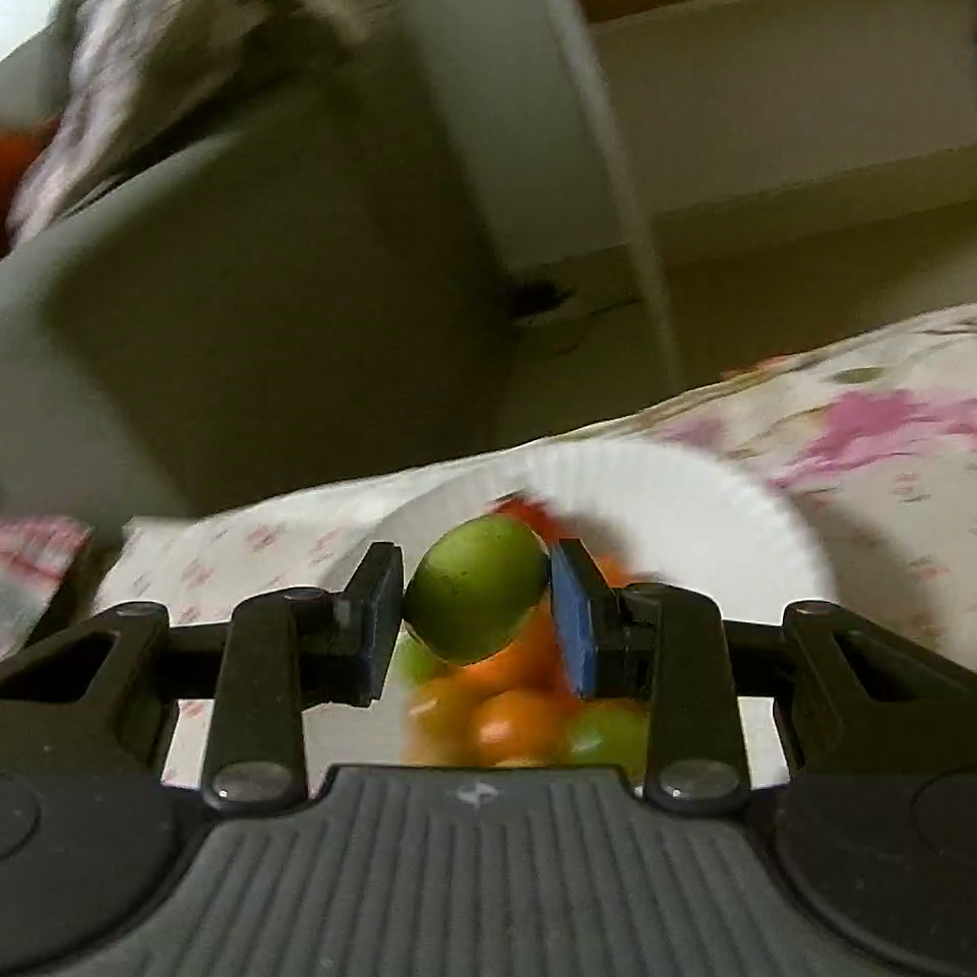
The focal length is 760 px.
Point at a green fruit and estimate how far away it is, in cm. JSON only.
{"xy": [477, 585], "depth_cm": 13.5}
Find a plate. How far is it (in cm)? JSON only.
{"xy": [685, 521], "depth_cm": 28.6}
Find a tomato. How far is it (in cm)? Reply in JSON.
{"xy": [522, 723], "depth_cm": 23.2}
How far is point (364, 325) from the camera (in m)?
0.703
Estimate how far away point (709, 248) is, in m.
1.201
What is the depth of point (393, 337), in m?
0.757
